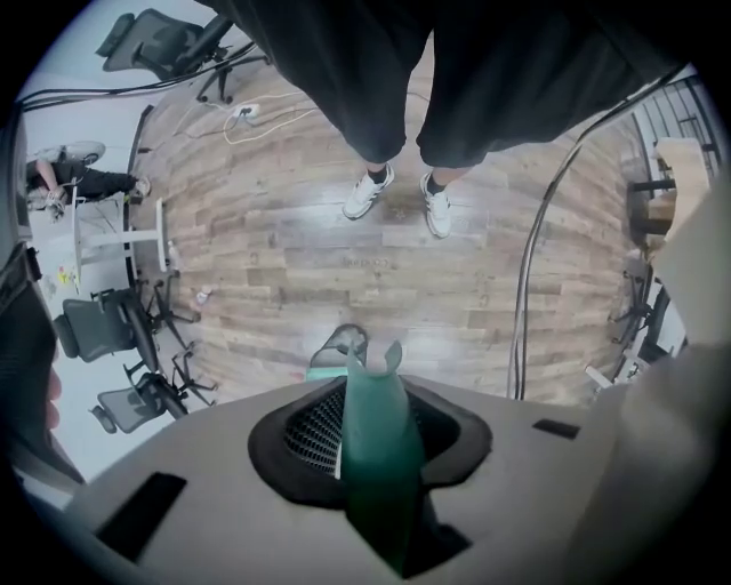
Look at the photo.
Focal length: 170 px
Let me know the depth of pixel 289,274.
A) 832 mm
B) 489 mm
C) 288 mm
A) 832 mm
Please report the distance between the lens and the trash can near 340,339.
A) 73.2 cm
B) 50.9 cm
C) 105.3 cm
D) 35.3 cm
A) 73.2 cm
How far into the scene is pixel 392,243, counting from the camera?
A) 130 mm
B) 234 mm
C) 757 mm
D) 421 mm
C) 757 mm
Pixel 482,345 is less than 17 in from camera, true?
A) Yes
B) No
B) No
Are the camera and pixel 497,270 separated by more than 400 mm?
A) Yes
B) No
A) Yes
